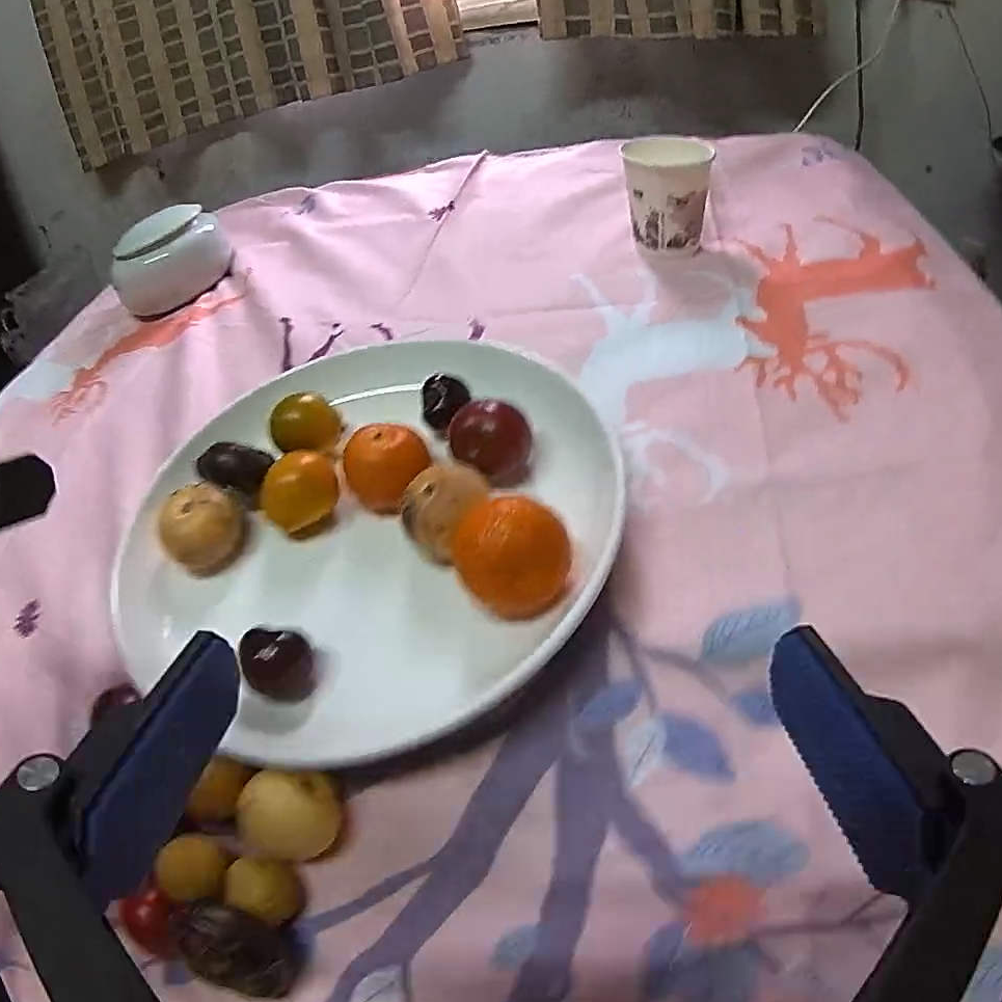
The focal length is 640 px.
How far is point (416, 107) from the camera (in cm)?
109.6
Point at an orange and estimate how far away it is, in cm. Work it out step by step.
Pixel: (508, 541)
Opposite edges: (469, 509), (558, 598)
Apparent span = sqrt((558 - 469)^2 + (598 - 509)^2) = 126 px
True span: about 4.9 cm
Depth = focal length * true span / apparent span = 640 * 4.9 / 126 = 24.9 cm
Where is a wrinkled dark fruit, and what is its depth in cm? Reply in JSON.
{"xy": [277, 657], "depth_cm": 23.4}
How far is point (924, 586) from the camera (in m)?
0.219
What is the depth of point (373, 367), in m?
0.378
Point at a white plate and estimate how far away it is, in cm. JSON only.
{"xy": [410, 657], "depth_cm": 25.3}
